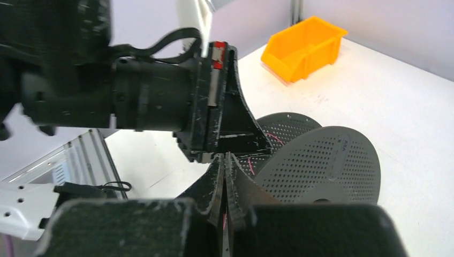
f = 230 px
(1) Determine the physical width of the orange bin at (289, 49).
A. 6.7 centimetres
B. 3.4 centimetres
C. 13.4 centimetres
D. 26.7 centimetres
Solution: C. 13.4 centimetres
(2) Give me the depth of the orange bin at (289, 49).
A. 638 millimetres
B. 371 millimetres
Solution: A. 638 millimetres
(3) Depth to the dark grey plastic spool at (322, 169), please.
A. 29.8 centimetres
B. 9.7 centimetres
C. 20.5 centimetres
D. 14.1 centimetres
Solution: C. 20.5 centimetres
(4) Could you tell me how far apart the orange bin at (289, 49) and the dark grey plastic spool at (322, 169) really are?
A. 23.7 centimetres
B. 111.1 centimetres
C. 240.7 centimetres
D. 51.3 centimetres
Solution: D. 51.3 centimetres
